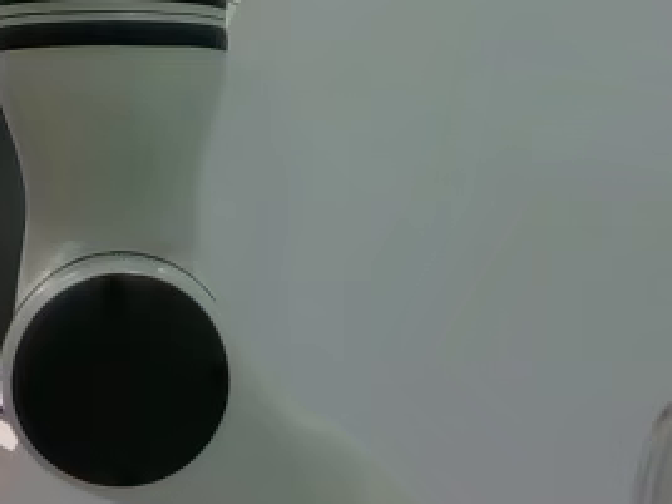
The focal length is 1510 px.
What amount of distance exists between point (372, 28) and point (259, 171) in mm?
94

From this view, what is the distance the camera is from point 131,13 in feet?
1.35

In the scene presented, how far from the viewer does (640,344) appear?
0.74 meters

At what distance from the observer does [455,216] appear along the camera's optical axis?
2.496 ft

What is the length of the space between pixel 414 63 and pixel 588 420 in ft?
0.65

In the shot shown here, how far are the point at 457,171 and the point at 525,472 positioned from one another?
15.2cm

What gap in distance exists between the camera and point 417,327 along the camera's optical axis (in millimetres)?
755

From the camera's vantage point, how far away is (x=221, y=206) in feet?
2.54

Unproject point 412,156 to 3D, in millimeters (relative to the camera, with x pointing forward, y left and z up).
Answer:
(768, -39, 48)

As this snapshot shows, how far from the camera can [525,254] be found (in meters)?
0.75

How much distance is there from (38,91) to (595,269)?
39.5 centimetres

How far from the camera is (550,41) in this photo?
0.77 m

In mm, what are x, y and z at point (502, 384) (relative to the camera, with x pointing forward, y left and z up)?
(746, -82, -65)

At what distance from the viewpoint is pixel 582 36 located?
2.518 feet

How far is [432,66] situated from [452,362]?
0.498 ft

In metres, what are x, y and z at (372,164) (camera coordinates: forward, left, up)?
(0.769, -0.018, 0.045)

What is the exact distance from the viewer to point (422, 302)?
0.76 metres

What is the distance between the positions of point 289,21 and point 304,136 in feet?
0.20
